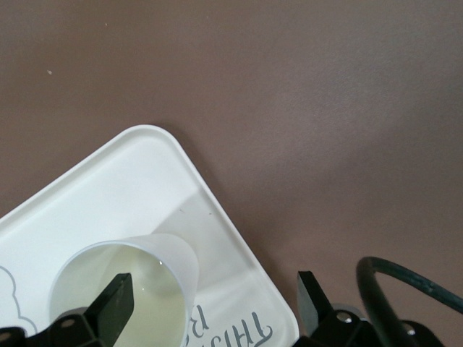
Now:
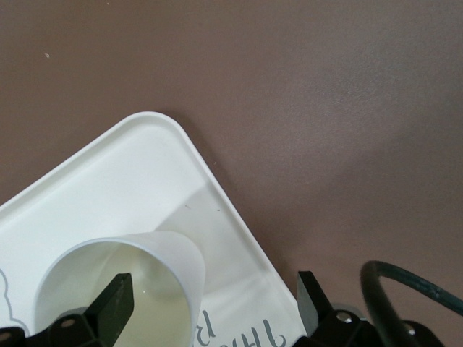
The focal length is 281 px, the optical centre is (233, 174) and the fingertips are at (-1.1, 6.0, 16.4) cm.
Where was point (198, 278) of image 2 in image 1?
[193, 276]
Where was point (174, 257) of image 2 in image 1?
[171, 257]
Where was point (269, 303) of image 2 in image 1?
[258, 297]
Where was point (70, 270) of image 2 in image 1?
[79, 270]
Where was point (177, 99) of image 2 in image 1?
[171, 112]
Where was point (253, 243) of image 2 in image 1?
[242, 244]
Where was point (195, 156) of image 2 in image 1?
[188, 165]
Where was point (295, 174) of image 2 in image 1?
[280, 180]
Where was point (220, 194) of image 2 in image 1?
[211, 199]
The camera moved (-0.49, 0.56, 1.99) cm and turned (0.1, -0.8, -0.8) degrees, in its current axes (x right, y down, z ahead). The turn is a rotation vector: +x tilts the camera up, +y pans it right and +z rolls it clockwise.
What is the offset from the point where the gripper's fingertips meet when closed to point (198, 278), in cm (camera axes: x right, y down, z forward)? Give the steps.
In image 1: (193, 276)
Lens distortion: small
Without the rotation = (193, 276) rotated by (-0.1, 0.8, 0.8) degrees = (196, 276)
Parallax in x = 196 - 198 = -2 px, too small to triangulate
Depth ~ 17.8 cm
Right of the camera = (x - centre x) * depth / focal length = (198 - 233) * 17.8 / 281 = -2.2 cm
Down from the camera = (y - centre y) * depth / focal length = (278 - 174) * 17.8 / 281 = 6.6 cm
Offset = (right, down, depth) - fingertips = (-2.2, 6.6, 17.8) - (-1.1, 6.0, 16.4) = (-1.1, 0.6, 1.4) cm
If I closed now, would that point be between the fingertips? maybe
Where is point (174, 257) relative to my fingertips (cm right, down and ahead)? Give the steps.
In image 1: (171, 257)
Lens distortion: small
Without the rotation = (171, 257) rotated by (-0.1, 0.8, 0.8) degrees = (174, 256)
Parallax in y = 256 - 257 = -1 px, too small to triangulate
Depth ~ 15.9 cm
Right of the camera = (x - centre x) * depth / focal length = (174 - 233) * 15.9 / 281 = -3.3 cm
Down from the camera = (y - centre y) * depth / focal length = (257 - 174) * 15.9 / 281 = 4.7 cm
Offset = (right, down, depth) - fingertips = (-3.3, 4.7, 15.9) - (-1.1, 6.0, 16.4) = (-2.2, -1.3, -0.5) cm
If I closed now, would that point be between the fingertips? maybe
